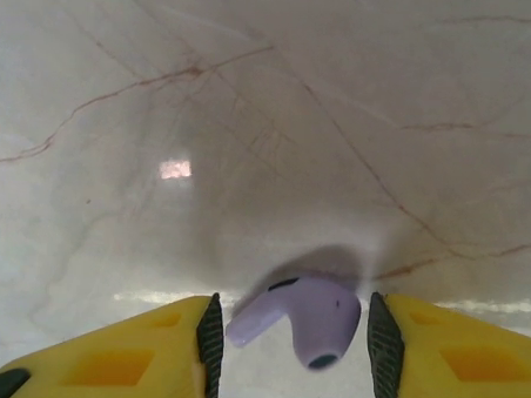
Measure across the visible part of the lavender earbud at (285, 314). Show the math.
Real size ≈ 2.2 cm
Endpoints: (250, 303), (352, 335)
Apparent size = √((352 - 250)² + (335 - 303)²) = 107 px
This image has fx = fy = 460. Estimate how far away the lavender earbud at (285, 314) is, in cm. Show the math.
Depth = focal length × real size / apparent size = 460 × 2.2 / 107 = 9.5 cm
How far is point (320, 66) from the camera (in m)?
0.072
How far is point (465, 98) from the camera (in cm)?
7.0
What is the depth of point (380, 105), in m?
0.073
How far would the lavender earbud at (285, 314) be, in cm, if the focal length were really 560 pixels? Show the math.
Depth = focal length × real size / apparent size = 560 × 2.2 / 107 = 11.5 cm
